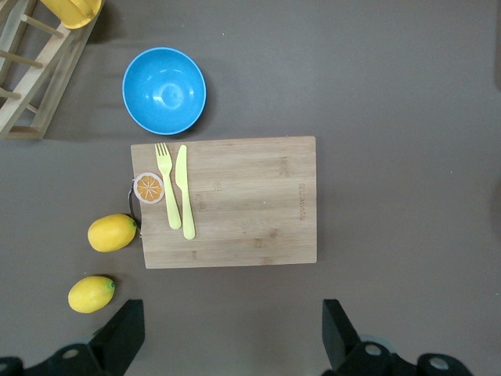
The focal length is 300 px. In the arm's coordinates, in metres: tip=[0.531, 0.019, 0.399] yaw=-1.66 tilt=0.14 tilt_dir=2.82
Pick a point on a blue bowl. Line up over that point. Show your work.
Blue bowl: at (164, 92)
Going straight down, the gripper lands at: (253, 178)
Gap right in the image ≈ -0.150 m
Gap up in the image ≈ 0.153 m
Image right, in the arm's axes = (cos(yaw), sin(yaw)) = (cos(-1.66), sin(-1.66)) = (-0.089, -0.996)
Image up, in the arm's axes = (-sin(yaw), cos(yaw)) = (0.996, -0.089)
Move = gap right × image right + gap up × image up = -0.150 × (-0.089, -0.996) + 0.153 × (0.996, -0.089) = (0.166, 0.136) m
Goal = tip + move = (0.531, 0.019) + (0.166, 0.136) = (0.697, 0.155) m
Length of the move = √(0.166² + 0.136²) = 0.215 m
Already lined up (within 0.02 m)? 0.215 ≥ 0.02, so no
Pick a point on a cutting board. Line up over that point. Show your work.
Cutting board: at (253, 186)
Going straight down, the gripper lands at: (253, 178)
Gap right in the image ≈ -0.002 m
Gap up in the image ≈ -0.014 m
Image right, in the arm's axes = (cos(yaw), sin(yaw)) = (cos(-1.66), sin(-1.66)) = (-0.089, -0.996)
Image up, in the arm's axes = (-sin(yaw), cos(yaw)) = (0.996, -0.089)
Move = gap right × image right + gap up × image up = -0.002 × (-0.089, -0.996) + (-0.014) × (0.996, -0.089) = (-0.014, 0.003) m
Goal = tip + move = (0.531, 0.019) + (-0.014, 0.003) = (0.517, 0.022) m
Length of the move = √((-0.014)² + 0.003²) = 0.014 m
Already lined up (within 0.02 m)? 0.014 < 0.02, so yes
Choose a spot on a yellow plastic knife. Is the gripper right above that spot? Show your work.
Yellow plastic knife: at (182, 164)
Going straight down, the gripper lands at: (253, 178)
Gap right in the image ≈ -0.127 m
Gap up in the image ≈ 0.029 m
Image right, in the arm's axes = (cos(yaw), sin(yaw)) = (cos(-1.66), sin(-1.66)) = (-0.089, -0.996)
Image up, in the arm's axes = (-sin(yaw), cos(yaw)) = (0.996, -0.089)
Move = gap right × image right + gap up × image up = -0.127 × (-0.089, -0.996) + 0.029 × (0.996, -0.089) = (0.040, 0.124) m
Goal = tip + move = (0.531, 0.019) + (0.040, 0.124) = (0.571, 0.143) m
Length of the move = √(0.040² + 0.124²) = 0.130 m
Lined up (within 0.02 m)? 0.130 ≥ 0.02, so no
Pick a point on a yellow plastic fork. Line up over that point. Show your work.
Yellow plastic fork: at (164, 160)
Going straight down, the gripper lands at: (253, 178)
Gap right in the image ≈ -0.157 m
Gap up in the image ≈ 0.036 m
Image right, in the arm's axes = (cos(yaw), sin(yaw)) = (cos(-1.66), sin(-1.66)) = (-0.089, -0.996)
Image up, in the arm's axes = (-sin(yaw), cos(yaw)) = (0.996, -0.089)
Move = gap right × image right + gap up × image up = -0.157 × (-0.089, -0.996) + 0.036 × (0.996, -0.089) = (0.050, 0.153) m
Goal = tip + move = (0.531, 0.019) + (0.050, 0.153) = (0.581, 0.172) m
Length of the move = √(0.050² + 0.153²) = 0.161 m
Already lined up (within 0.02 m)? 0.161 ≥ 0.02, so no
